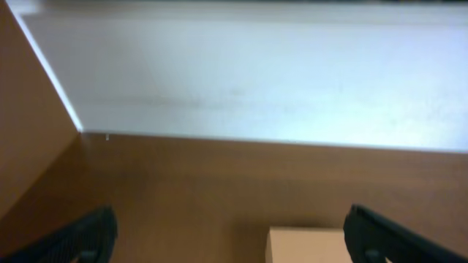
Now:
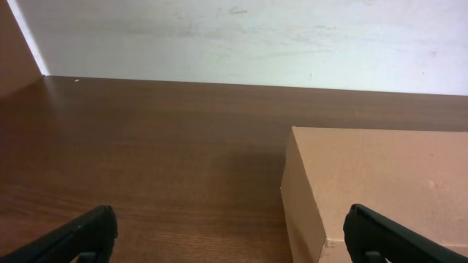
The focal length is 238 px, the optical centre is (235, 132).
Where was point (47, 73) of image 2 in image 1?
[82, 128]
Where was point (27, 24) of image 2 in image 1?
[67, 97]
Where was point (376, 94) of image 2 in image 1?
[349, 151]
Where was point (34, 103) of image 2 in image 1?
[80, 167]
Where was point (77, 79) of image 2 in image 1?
[107, 137]
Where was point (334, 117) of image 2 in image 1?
[311, 181]
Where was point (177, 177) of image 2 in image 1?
[196, 245]
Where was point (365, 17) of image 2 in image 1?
[339, 98]
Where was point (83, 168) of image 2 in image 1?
[132, 237]
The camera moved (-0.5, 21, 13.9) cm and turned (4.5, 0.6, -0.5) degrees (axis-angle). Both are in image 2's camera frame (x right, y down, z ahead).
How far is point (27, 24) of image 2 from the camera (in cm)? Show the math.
Same point in image 1: (67, 97)
Lens distortion: small
With the camera's turn undone = (67, 97) rotated by (-4.5, -0.6, 0.5) degrees = (65, 114)
Disparity in y = 114 - 24 = 90 px
Pixels from centre = 114 - 132 = -18 px
Depth = (focal length * move down - pixels from centre * move ahead) / disparity = (238 * 21 - (-18) * 13.9) / 90 = (4998 - (-250.2)) / 90 = 5248.2 / 90 = 58.3 cm
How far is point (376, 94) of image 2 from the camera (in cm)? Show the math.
Same point in image 1: (349, 151)
Lens distortion: small
With the camera's turn undone = (349, 151) rotated by (-4.5, -0.6, 0.5) degrees = (347, 171)
Disparity in y = 171 - 94 = 77 px
Pixels from centre = 171 - 132 = 39 px
Depth = (focal length * move down - pixels from centre * move ahead) / disparity = (238 * 21 - 39 * 13.9) / 77 = (4998 - 542.1) / 77 = 4455.9 / 77 = 57.9 cm
